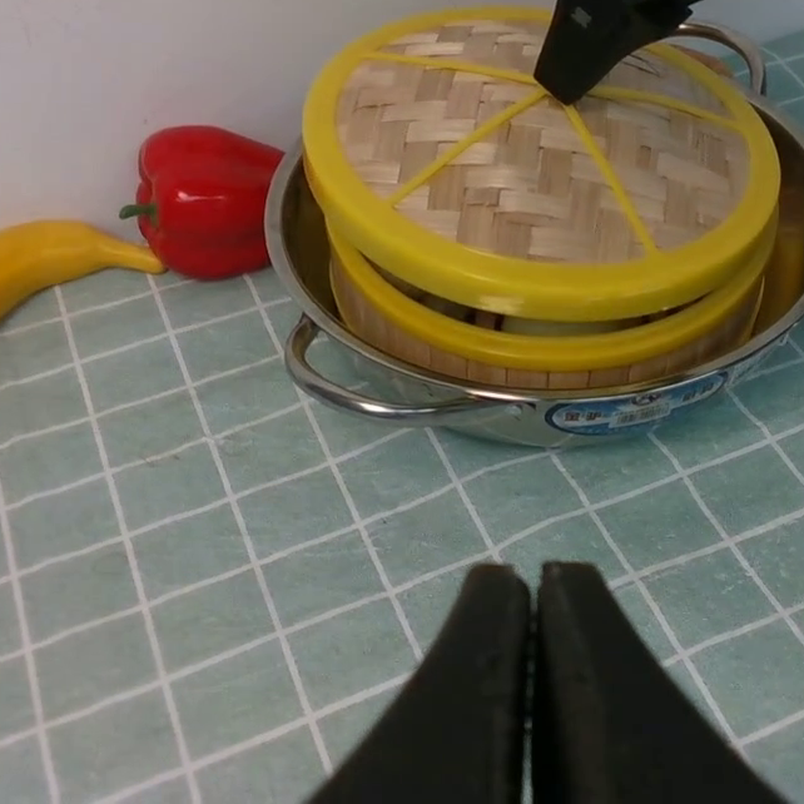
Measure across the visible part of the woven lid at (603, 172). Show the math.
True span ≈ 20.7 cm
Edge pixels: (303, 135), (775, 194)
Span in the image = √((775 - 303)² + (194 - 135)²) = 476 px
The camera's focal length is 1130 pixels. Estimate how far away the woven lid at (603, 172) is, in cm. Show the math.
Depth = focal length · true span / span in the image = 1130 · 20.7 / 476 = 49.1 cm
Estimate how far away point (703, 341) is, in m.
0.490
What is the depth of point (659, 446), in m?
0.527
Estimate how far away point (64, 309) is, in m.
0.594
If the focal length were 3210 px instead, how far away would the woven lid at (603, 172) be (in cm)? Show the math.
Depth = focal length · true span / span in the image = 3210 · 20.7 / 476 = 139.6 cm
